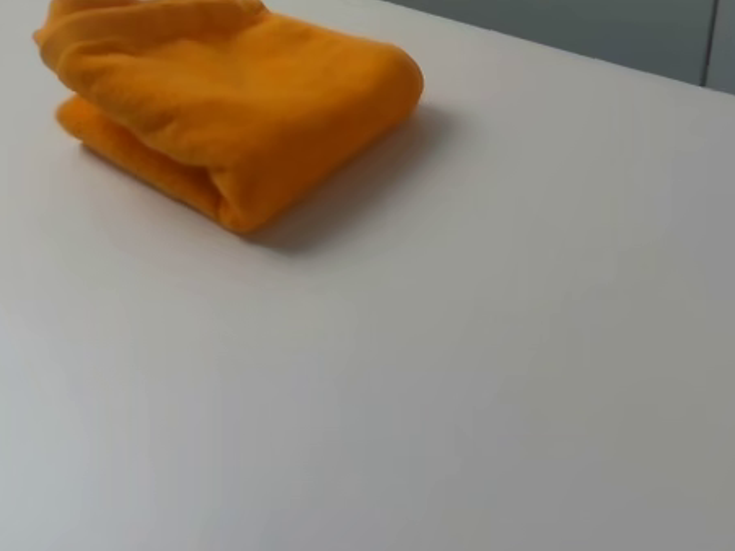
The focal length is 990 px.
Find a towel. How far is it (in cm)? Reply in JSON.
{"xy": [232, 93], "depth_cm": 57.4}
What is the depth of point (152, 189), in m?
0.55
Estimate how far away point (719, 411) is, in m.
0.47
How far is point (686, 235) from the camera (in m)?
0.55
